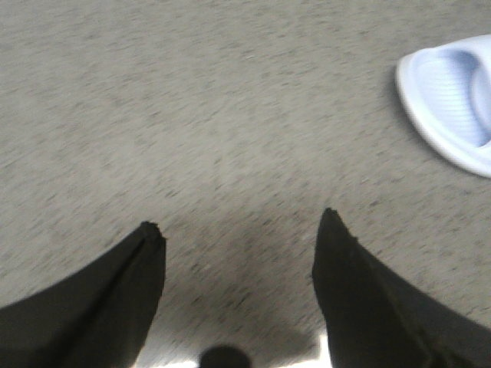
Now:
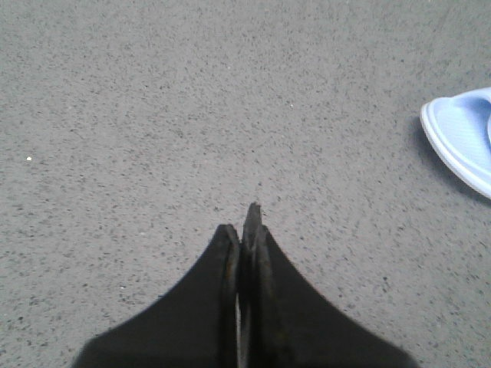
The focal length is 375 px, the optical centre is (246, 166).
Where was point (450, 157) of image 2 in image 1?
[429, 126]
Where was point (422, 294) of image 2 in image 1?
hidden
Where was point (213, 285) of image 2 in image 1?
on the gripper
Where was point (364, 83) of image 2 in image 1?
[336, 22]
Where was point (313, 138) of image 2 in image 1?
[276, 99]
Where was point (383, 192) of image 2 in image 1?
[353, 164]
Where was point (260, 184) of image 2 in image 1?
[217, 162]
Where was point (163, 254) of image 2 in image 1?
hidden
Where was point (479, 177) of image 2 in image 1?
[458, 150]
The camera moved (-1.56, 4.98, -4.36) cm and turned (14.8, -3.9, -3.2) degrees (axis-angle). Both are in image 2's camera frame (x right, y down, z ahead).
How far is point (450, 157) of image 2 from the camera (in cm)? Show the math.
Match in image 1: (429, 126)
Lens distortion: small
Without the rotation = (429, 126) rotated by (-14.8, 3.9, 3.2) degrees = (463, 235)
Parallax in y = 235 - 157 = 78 px
Pixels from centre = 235 - 166 = 69 px
Depth = (focal length * move down - pixels from centre * move ahead) / parallax = (375 * 4.98 - 69 * (-4.36)) / 78 = (1867.5 - (-300.84)) / 78 = 2168.34 / 78 = 27.8 cm
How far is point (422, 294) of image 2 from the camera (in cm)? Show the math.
Match in image 1: hidden, so can't triangulate
Estimated depth: about 25.0 cm
